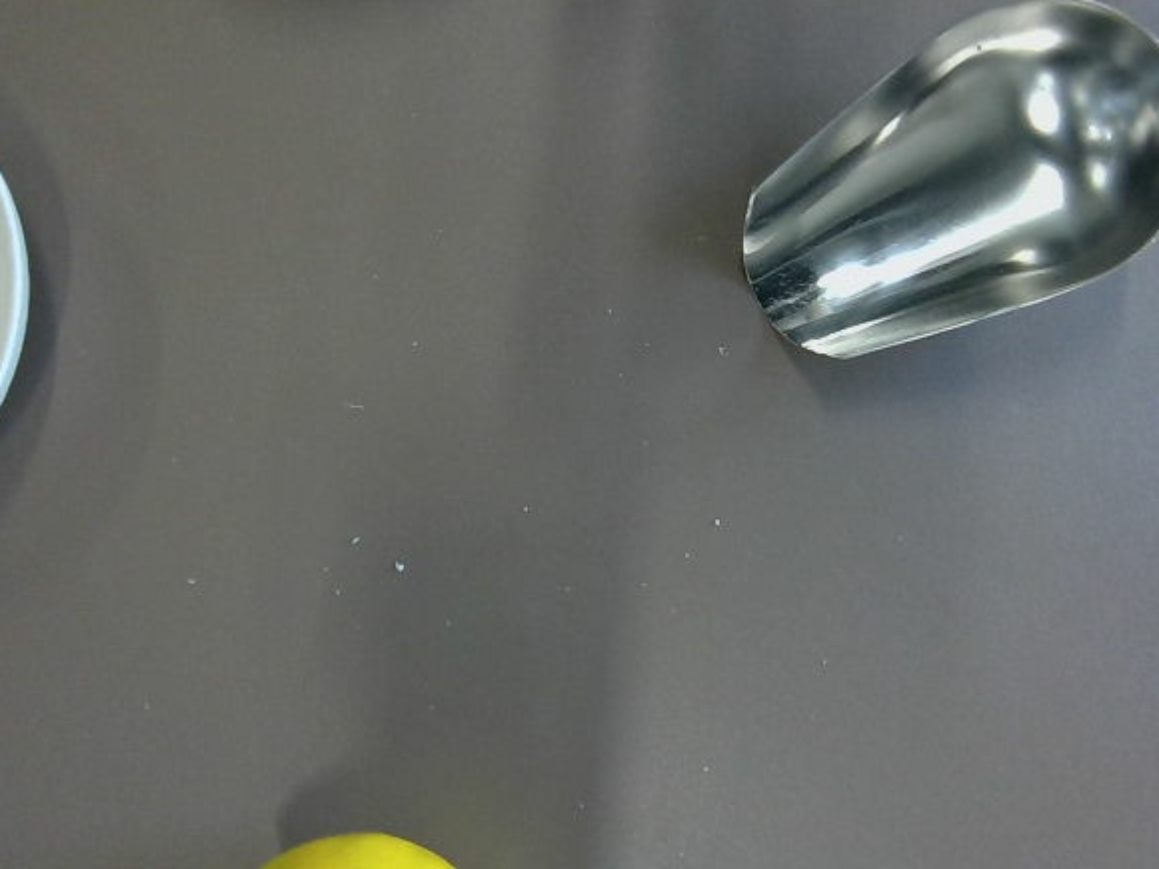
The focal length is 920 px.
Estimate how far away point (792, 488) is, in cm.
33.4
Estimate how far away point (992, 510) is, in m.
0.329
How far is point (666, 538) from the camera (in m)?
0.336
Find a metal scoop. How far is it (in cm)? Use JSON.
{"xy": [1016, 160], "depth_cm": 31.5}
